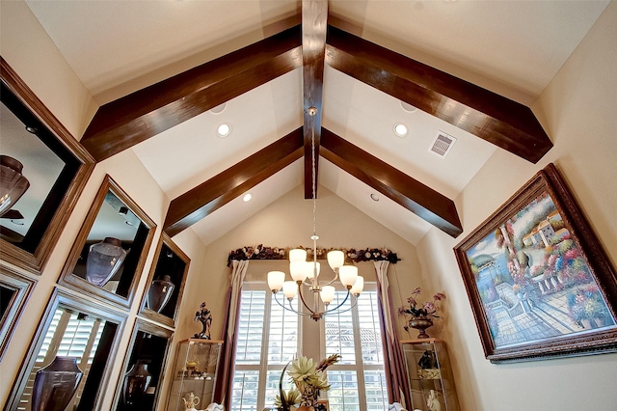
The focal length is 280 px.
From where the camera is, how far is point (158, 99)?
2.30 m

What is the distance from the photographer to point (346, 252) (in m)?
4.58

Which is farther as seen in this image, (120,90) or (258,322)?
(258,322)

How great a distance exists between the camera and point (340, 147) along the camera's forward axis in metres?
3.88

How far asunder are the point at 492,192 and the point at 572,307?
45.8 inches

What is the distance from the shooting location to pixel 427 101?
2420mm

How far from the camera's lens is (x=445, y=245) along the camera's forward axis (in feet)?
12.1

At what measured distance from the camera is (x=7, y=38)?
1.49 meters

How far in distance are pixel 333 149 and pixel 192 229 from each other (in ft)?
7.79

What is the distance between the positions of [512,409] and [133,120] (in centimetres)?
396

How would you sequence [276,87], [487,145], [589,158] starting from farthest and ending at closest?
[276,87] → [487,145] → [589,158]

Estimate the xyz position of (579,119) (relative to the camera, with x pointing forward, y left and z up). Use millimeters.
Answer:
(1795, -1737, 552)

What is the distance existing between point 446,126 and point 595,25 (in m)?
1.16

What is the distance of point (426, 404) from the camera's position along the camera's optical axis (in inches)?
133

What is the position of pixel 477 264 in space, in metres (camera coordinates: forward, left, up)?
(2.94, -1.77, -0.62)

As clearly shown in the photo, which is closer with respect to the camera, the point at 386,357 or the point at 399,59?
the point at 399,59

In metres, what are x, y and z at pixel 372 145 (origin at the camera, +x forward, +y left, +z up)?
(3.51, -0.80, 0.75)

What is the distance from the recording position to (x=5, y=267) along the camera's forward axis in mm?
1545

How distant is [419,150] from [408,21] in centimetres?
132

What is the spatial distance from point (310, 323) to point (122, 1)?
13.3 ft

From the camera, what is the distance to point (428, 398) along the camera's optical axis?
11.1 feet

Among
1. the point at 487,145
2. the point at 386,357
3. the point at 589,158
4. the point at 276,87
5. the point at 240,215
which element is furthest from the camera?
the point at 240,215
